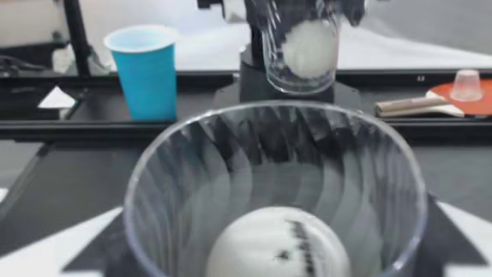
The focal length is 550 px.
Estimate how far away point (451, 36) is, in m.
0.962
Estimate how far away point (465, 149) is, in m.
0.685
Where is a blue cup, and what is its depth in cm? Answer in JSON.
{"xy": [141, 49], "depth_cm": 67.1}
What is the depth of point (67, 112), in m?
0.779
